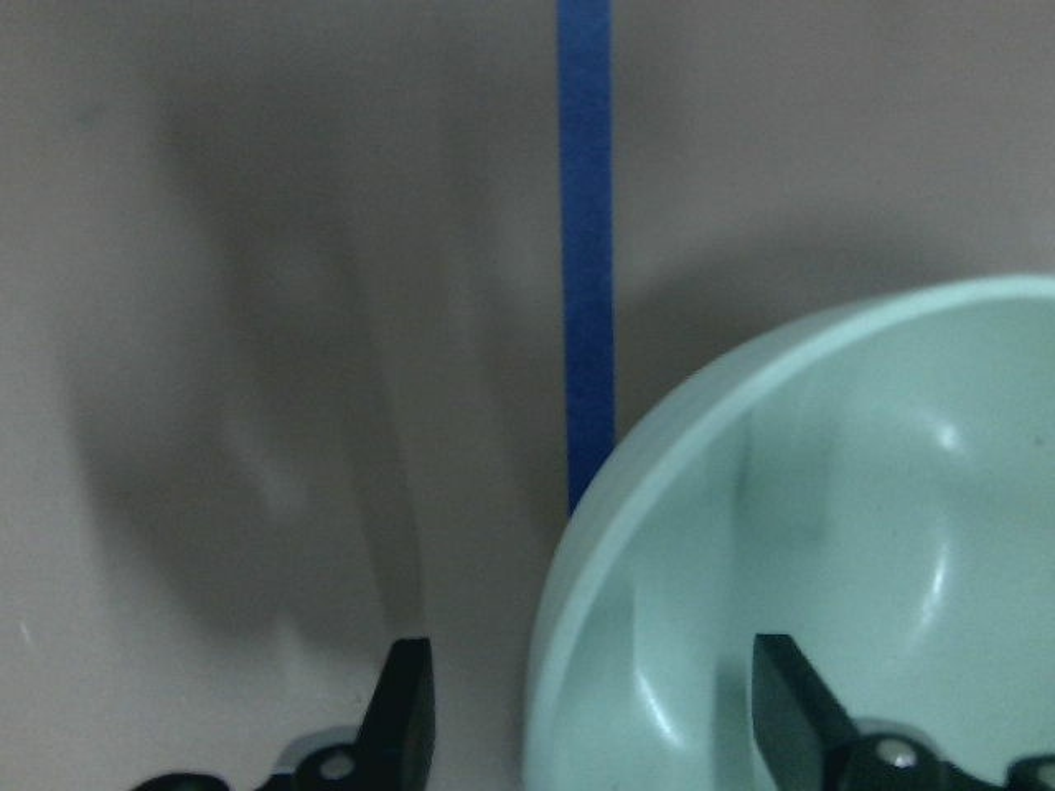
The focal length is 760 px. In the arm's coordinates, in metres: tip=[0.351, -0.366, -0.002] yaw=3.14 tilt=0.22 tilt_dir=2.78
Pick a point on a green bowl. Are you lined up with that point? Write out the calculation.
Green bowl: pixel (841, 490)
Going straight down, the gripper lands at: (591, 672)
Gap right in the picture ≈ 0.054 m
Gap up in the picture ≈ 0.036 m
Picture right, in the arm's axes = (cos(yaw), sin(yaw)) = (cos(3.14), sin(3.14)) = (-1.000, 0.002)
Picture up, in the arm's axes = (-sin(yaw), cos(yaw)) = (-0.002, -1.000)
Move = gap right · picture right + gap up · picture up = 0.054 · (-1.000, 0.002) + 0.036 · (-0.002, -1.000) = (-0.054, -0.036) m
Goal = tip + move = (0.351, -0.366) + (-0.054, -0.036) = (0.297, -0.402) m
Length of the move = √((-0.054)² + (-0.036)²) = 0.065 m
Lined up (within 0.02 m)? 0.065 ≥ 0.02, so no
